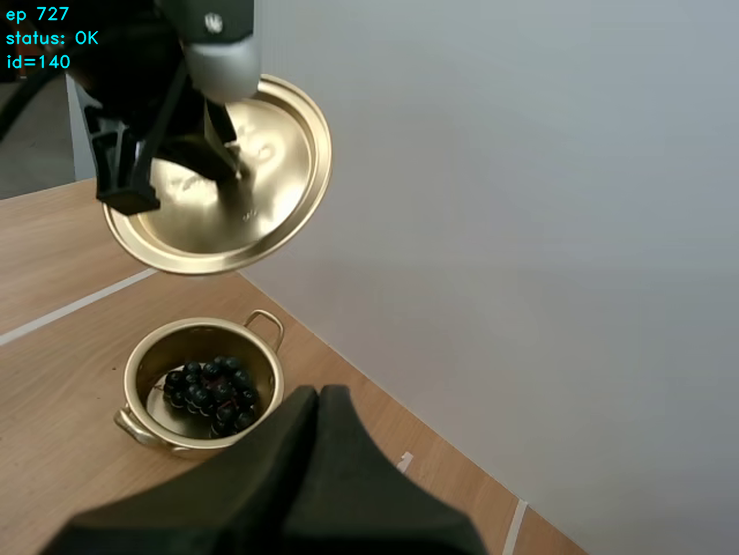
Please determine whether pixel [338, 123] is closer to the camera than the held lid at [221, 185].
No

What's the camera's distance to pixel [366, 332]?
24.6 inches

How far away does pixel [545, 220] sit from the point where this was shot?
17.0 inches

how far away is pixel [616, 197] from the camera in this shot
15.4 inches

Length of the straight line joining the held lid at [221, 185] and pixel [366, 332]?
13.6 inches

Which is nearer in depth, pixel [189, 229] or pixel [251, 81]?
Pixel [251, 81]

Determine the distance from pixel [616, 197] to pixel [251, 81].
13.3 inches

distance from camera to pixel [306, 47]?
19.0 inches

